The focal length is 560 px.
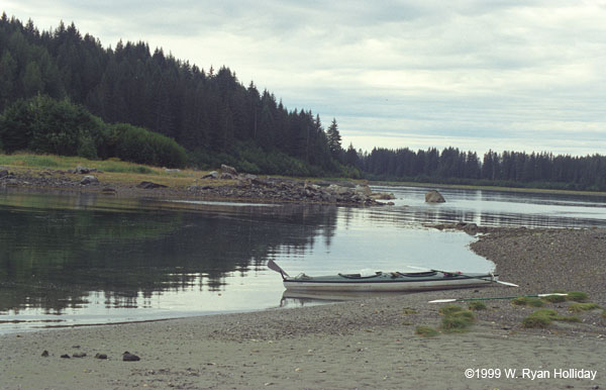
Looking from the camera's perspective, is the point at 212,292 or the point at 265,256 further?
the point at 265,256

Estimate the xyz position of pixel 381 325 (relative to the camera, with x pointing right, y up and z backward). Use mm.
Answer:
(2082, -3479, -15016)

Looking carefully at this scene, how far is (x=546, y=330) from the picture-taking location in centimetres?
1370

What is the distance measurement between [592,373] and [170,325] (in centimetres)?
1027

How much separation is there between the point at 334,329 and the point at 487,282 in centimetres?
1096

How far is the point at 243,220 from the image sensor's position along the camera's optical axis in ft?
166

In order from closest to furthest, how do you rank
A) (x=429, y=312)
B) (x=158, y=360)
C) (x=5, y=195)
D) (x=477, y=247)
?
(x=158, y=360) → (x=429, y=312) → (x=477, y=247) → (x=5, y=195)

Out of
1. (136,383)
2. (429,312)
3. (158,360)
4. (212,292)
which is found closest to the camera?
(136,383)

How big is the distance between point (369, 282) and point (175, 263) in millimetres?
10155

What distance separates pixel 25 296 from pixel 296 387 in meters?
12.5

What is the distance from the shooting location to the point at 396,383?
31.3 feet

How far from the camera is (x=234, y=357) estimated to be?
11.6 metres

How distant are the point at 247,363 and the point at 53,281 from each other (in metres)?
12.9

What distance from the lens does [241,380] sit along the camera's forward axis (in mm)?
9820

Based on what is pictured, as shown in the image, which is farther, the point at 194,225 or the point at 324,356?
the point at 194,225

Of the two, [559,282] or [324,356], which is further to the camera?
[559,282]

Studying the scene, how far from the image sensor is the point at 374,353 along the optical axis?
11.8 metres

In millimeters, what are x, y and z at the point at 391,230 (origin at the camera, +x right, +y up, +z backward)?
(7881, -3198, -50344)

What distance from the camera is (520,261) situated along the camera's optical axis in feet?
102

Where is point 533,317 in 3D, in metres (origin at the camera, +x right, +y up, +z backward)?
(5.83, -3.10, -14.26)

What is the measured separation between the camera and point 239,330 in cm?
1448

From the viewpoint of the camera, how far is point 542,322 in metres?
14.1

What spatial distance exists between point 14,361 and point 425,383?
25.6 feet
